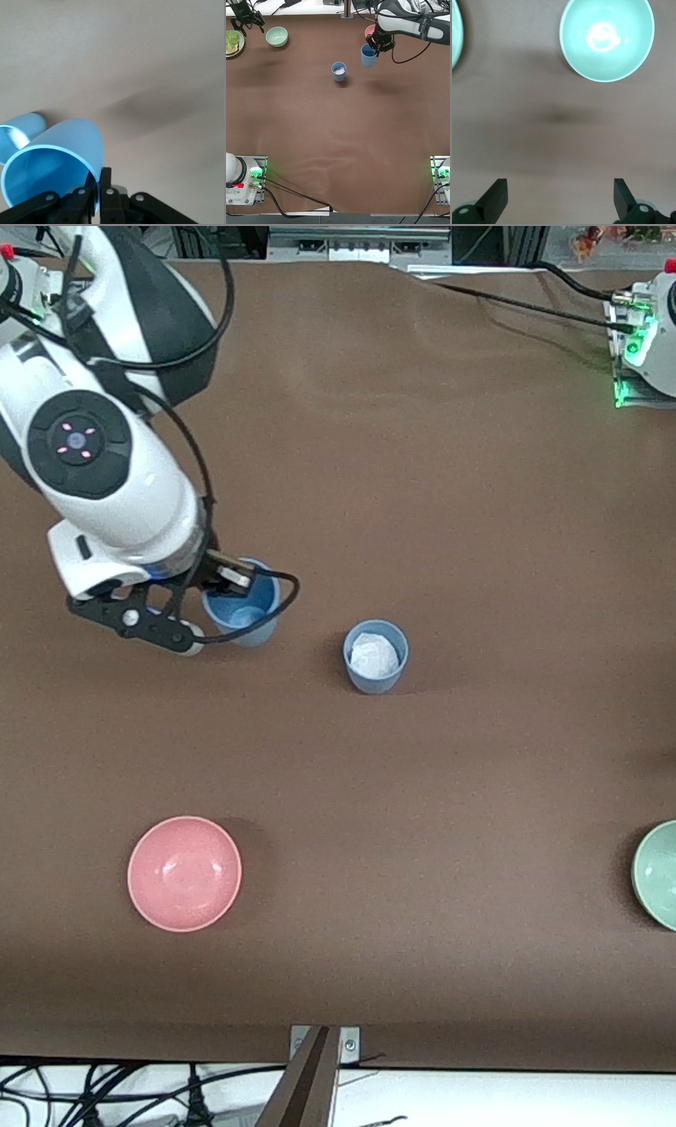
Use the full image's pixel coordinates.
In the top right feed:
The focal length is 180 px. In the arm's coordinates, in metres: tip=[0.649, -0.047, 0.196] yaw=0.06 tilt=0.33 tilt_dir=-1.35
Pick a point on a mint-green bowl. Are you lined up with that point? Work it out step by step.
Mint-green bowl: pixel (607, 40)
Going straight down, the gripper lands at: (560, 104)
Offset right in the picture ≈ 0.080 m
Offset up in the picture ≈ 0.113 m
Picture right, in the arm's axes = (cos(yaw), sin(yaw)) = (cos(0.06), sin(0.06)) = (0.998, 0.060)
Picture up, in the arm's axes = (-sin(yaw), cos(yaw)) = (-0.060, 0.998)
Move = offset right × picture right + offset up × picture up = 0.080 × (0.998, 0.060) + 0.113 × (-0.060, 0.998) = (0.073, 0.118) m
Goal = tip + move = (0.649, -0.047) + (0.073, 0.118) = (0.722, 0.071) m
Distance to move = √(0.073² + 0.118²) = 0.139 m
Lined up (within 0.02 m)? 0.139 ≥ 0.02, so no
